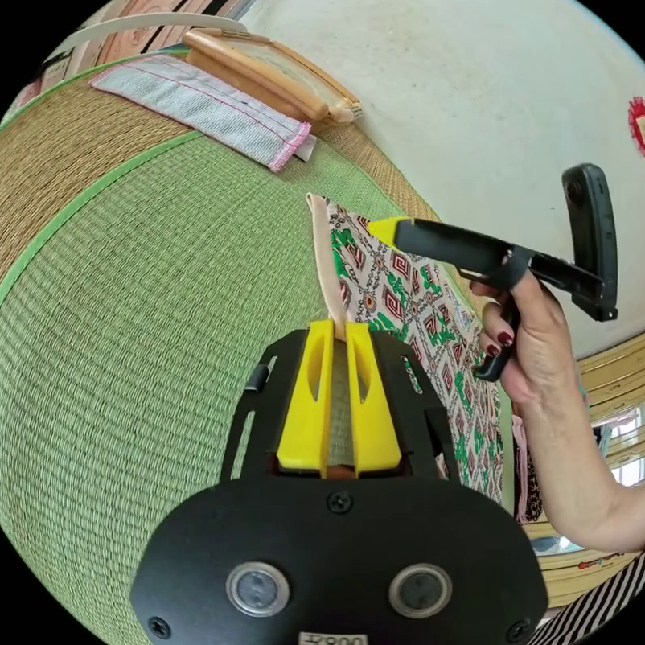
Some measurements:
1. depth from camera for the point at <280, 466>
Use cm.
~6.2 centimetres.
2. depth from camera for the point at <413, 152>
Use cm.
~49.2 centimetres.
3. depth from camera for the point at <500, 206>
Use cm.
~50.4 centimetres.
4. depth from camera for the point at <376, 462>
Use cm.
~5.9 centimetres.
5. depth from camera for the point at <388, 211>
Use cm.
~33.5 centimetres.
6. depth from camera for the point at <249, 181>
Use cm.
~17.8 centimetres.
